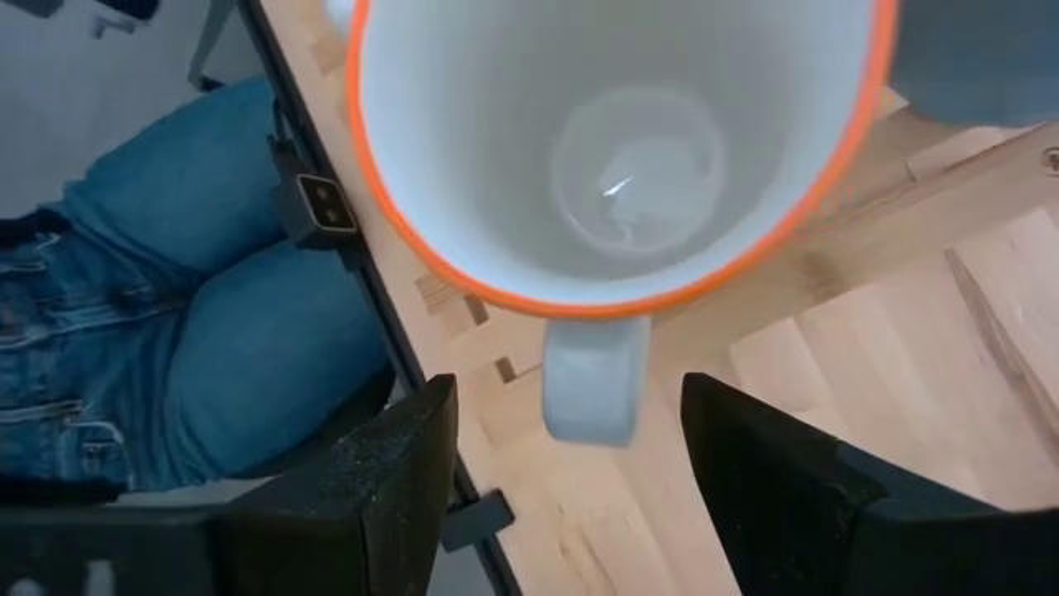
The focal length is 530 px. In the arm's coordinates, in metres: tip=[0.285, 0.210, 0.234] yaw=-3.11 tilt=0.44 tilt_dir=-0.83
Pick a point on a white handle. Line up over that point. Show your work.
White handle: pixel (593, 350)
Going straight down, the gripper lands at: (577, 391)
Gap right in the picture ≈ 0.005 m
Gap up in the picture ≈ 0.010 m
Picture right, in the arm's axes = (cos(yaw), sin(yaw)) = (cos(-3.11), sin(-3.11)) = (-1.000, -0.032)
Picture up, in the arm's axes = (-sin(yaw), cos(yaw)) = (0.032, -1.000)
Move = gap right × picture right + gap up × picture up = 0.005 × (-1.000, -0.032) + 0.010 × (0.032, -1.000) = (-0.005, -0.010) m
New position = tip + move = (0.285, 0.210) + (-0.005, -0.010) = (0.280, 0.200) m
Length of the move = √((-0.005)² + (-0.010)²) = 0.011 m
Already lined up (within 0.02 m)? 0.011 < 0.02, so yes
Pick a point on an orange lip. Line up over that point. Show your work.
Orange lip: pixel (513, 300)
Going straight down, the gripper lands at: (577, 391)
Gap right in the picture ≈ -0.004 m
Gap up in the picture ≈ 0.019 m
Picture right, in the arm's axes = (cos(yaw), sin(yaw)) = (cos(-3.11), sin(-3.11)) = (-1.000, -0.032)
Picture up, in the arm's axes = (-sin(yaw), cos(yaw)) = (0.032, -1.000)
Move = gap right × picture right + gap up × picture up = -0.004 × (-1.000, -0.032) + 0.019 × (0.032, -1.000) = (0.005, -0.019) m
New position = tip + move = (0.285, 0.210) + (0.005, -0.019) = (0.290, 0.191) m
Length of the move = √(0.005² + (-0.019)²) = 0.01965 m
Already lined up (within 0.02 m)? 0.01965 < 0.02, so yes
